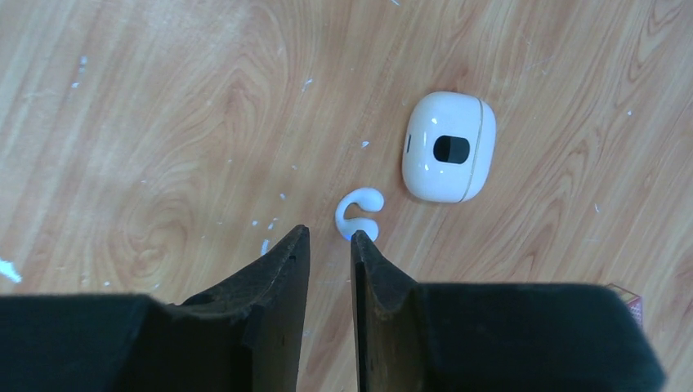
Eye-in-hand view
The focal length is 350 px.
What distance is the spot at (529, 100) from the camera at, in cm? 19.9 cm
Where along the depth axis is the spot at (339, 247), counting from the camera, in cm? 18.2 cm
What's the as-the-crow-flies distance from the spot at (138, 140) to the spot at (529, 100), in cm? 20.1 cm
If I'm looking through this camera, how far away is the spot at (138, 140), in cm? 14.3 cm
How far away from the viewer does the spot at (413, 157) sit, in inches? 6.5 in
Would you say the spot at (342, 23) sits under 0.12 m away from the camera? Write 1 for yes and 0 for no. 0
